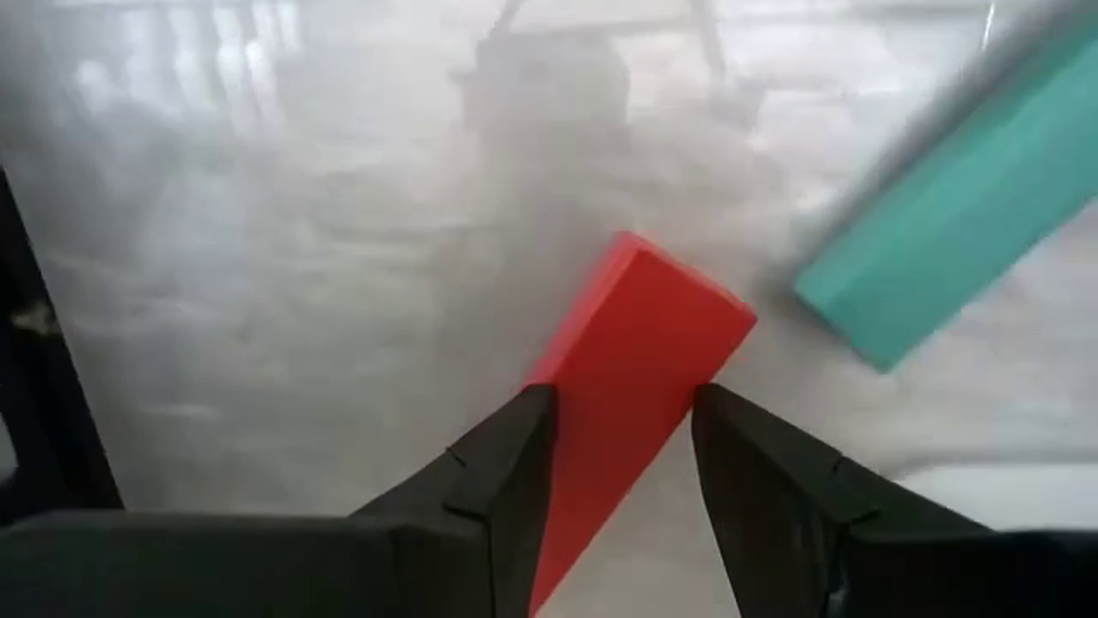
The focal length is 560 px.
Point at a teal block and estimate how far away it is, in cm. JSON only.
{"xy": [1001, 182], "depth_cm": 9.3}
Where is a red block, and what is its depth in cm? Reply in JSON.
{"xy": [654, 328], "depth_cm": 10.4}
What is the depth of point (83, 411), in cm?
11.8
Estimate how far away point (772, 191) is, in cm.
10.7
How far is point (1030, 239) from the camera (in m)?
0.095
